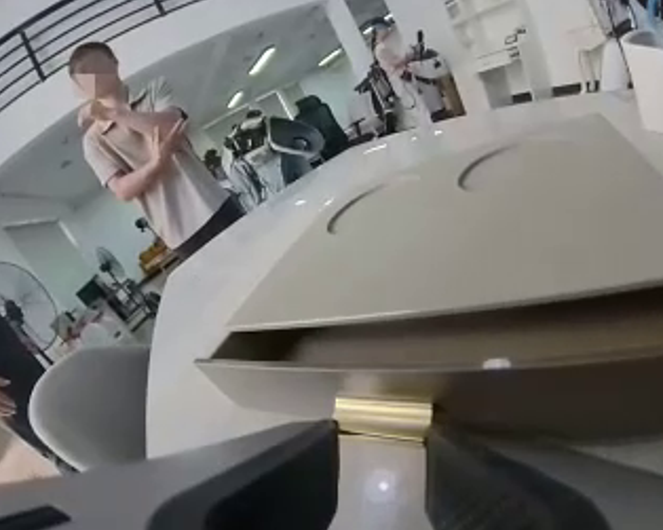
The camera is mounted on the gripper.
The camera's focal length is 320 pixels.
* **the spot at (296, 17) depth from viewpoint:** 4.011 metres
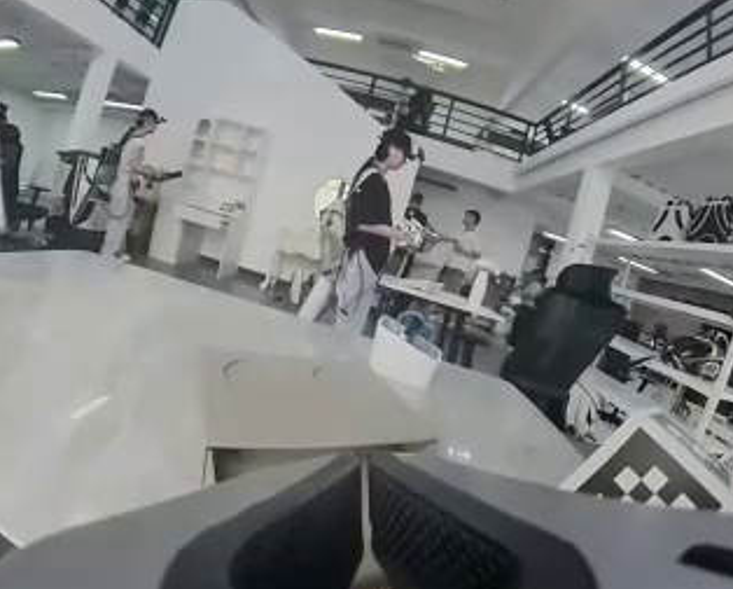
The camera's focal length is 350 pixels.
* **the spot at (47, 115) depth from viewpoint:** 5.341 metres
